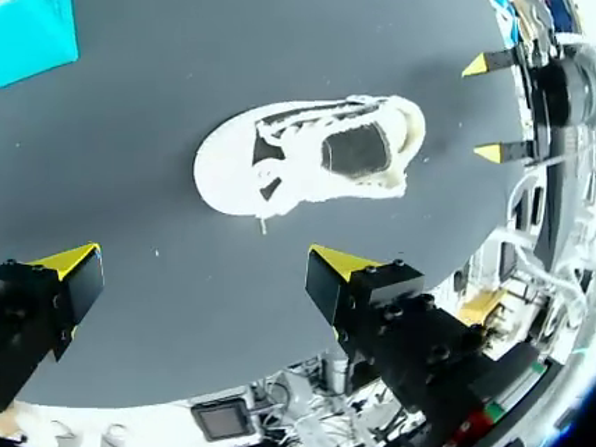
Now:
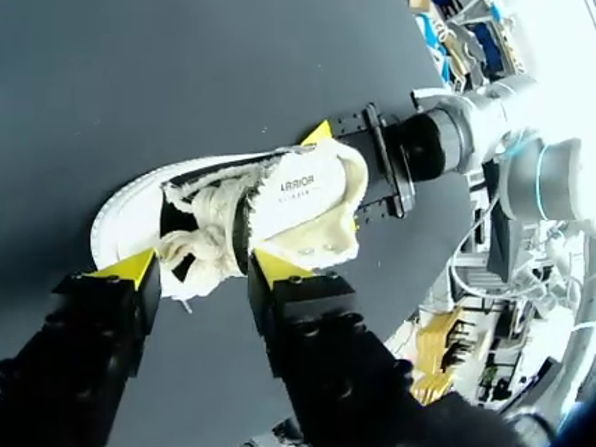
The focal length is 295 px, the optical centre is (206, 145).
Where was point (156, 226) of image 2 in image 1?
[250, 156]
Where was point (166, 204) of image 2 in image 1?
[258, 138]
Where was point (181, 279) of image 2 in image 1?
[267, 198]
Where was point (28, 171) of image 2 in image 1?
[137, 117]
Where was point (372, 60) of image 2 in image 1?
[437, 18]
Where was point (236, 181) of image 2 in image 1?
[313, 123]
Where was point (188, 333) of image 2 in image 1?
[266, 254]
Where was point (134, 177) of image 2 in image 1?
[230, 117]
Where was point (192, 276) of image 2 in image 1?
[277, 196]
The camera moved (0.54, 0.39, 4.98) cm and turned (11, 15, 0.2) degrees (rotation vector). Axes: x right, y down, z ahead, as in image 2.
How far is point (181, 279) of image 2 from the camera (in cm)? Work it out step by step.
Same point in image 1: (267, 198)
Lens distortion: too large to triangulate
Depth ≈ 18.4 cm
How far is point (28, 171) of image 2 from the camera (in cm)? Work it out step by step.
Same point in image 1: (137, 117)
Lens distortion: too large to triangulate
Depth ≈ 20.7 cm
